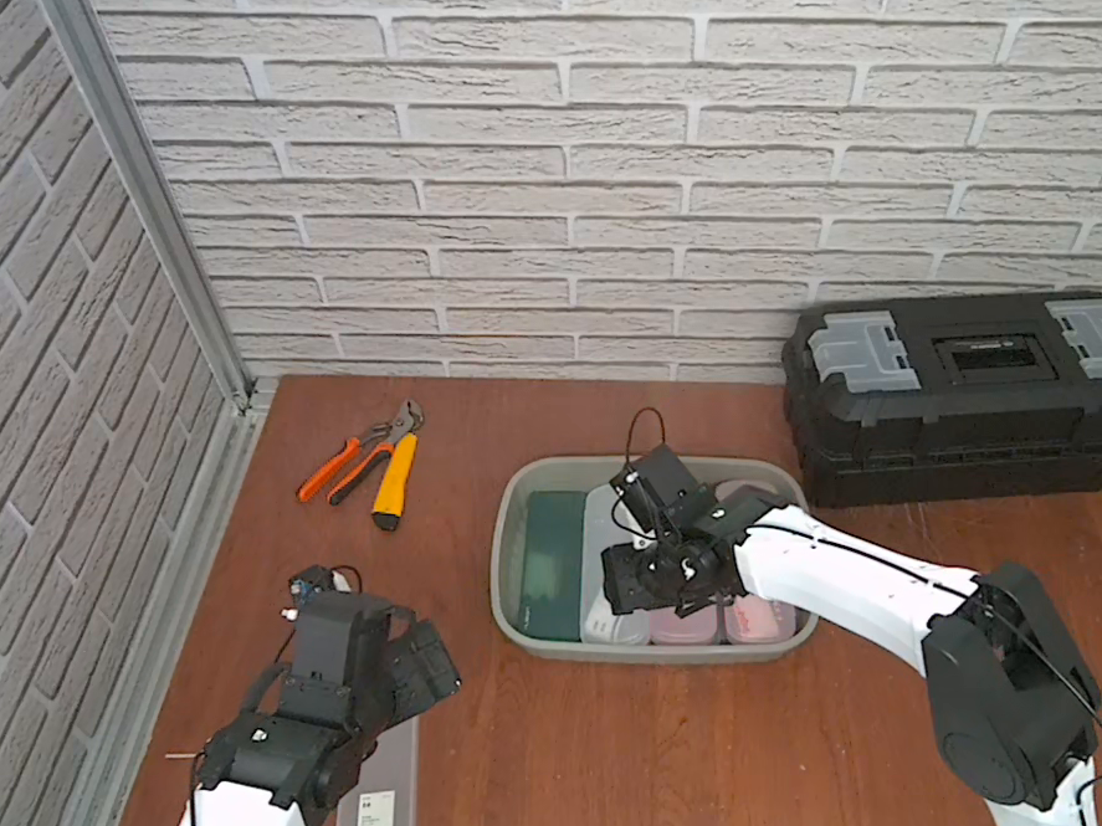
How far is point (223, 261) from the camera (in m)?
1.11
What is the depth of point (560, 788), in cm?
89.4
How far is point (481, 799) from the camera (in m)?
0.88
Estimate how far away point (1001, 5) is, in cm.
88.0
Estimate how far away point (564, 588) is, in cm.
100.7
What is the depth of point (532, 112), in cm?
96.8
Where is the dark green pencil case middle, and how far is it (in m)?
(553, 590), 1.002 m
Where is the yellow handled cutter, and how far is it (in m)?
(388, 509), 1.090 m
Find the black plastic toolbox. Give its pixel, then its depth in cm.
(972, 399), 99.9 cm
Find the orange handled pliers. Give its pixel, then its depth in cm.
(341, 472), 112.6 cm
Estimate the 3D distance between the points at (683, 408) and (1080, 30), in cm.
60.7
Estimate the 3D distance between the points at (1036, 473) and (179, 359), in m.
1.04
